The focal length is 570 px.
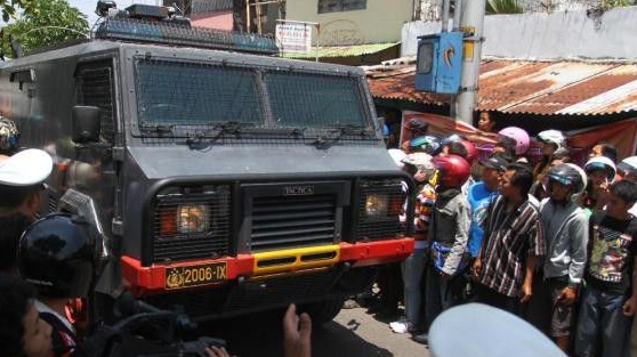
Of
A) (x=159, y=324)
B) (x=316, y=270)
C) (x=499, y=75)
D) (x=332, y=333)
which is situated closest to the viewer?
(x=159, y=324)

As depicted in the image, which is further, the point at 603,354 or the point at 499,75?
the point at 499,75

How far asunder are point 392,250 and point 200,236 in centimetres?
145

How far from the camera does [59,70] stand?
4.56 m

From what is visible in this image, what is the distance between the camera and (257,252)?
138 inches

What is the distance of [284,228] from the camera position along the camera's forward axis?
3.63 meters

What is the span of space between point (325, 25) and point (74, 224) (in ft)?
44.8

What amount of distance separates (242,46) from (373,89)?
5619 millimetres

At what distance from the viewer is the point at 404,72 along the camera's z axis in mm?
11262

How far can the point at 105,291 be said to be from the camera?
352 centimetres

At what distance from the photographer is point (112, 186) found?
11.8 feet

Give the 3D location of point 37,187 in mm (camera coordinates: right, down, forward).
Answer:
(-1469, 48, 2937)

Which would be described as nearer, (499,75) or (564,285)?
(564,285)

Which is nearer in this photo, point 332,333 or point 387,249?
point 387,249

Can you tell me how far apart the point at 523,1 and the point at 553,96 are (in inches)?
185

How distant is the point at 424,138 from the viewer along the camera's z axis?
6.30 meters

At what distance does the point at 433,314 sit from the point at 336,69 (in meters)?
2.28

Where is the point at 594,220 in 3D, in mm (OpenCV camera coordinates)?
(1917, 294, 4061)

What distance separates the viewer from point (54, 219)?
5.90ft

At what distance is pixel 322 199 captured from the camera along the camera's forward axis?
3.78 m

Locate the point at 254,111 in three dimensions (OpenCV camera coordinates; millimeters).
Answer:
(-465, -485, 4110)

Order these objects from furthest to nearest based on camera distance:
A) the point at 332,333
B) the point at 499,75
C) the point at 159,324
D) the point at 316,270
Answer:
1. the point at 499,75
2. the point at 332,333
3. the point at 316,270
4. the point at 159,324

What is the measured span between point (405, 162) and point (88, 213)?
2.73m
